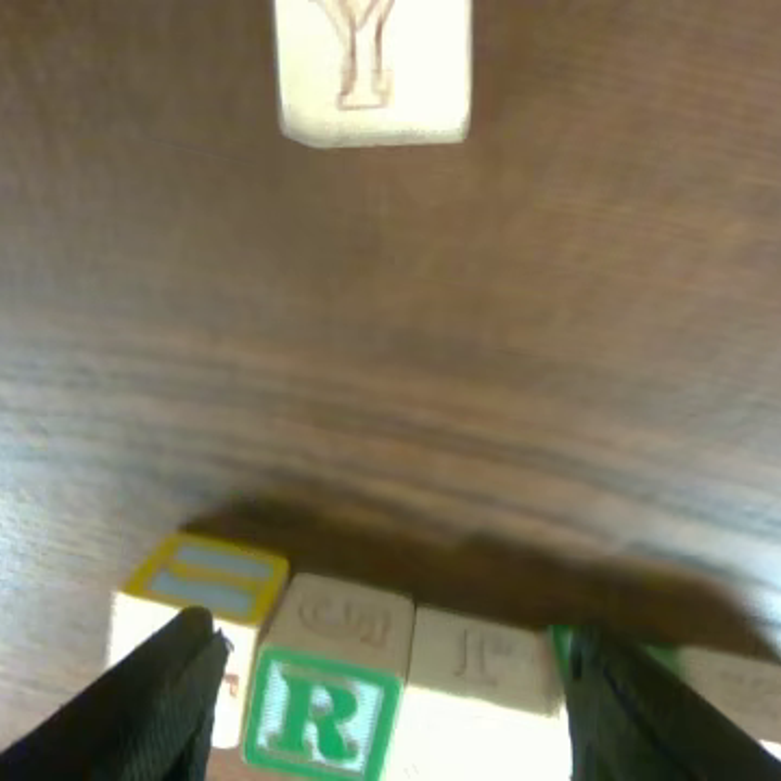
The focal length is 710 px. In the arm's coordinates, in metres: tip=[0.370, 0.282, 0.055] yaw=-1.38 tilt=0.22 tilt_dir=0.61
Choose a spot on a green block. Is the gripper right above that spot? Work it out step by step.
Green block: at (324, 703)
Going straight down, the gripper lands at: (416, 476)
Offset right in the image ≈ -0.017 m
Offset up in the image ≈ -0.039 m
Image right, in the arm's axes = (cos(yaw), sin(yaw)) = (cos(-1.38), sin(-1.38)) = (0.190, -0.982)
Image up, in the arm's axes = (-sin(yaw), cos(yaw)) = (0.982, 0.190)
Move = offset right × image right + offset up × image up = -0.017 × (0.190, -0.982) + (-0.039) × (0.982, 0.190) = (-0.042, 0.009) m
Target = tip + move = (0.370, 0.282) + (-0.042, 0.009) = (0.328, 0.291) m
Length of the move = √((-0.042)² + 0.009²) = 0.043 m
Lined up (within 0.02 m)? 0.043 ≥ 0.02, so no
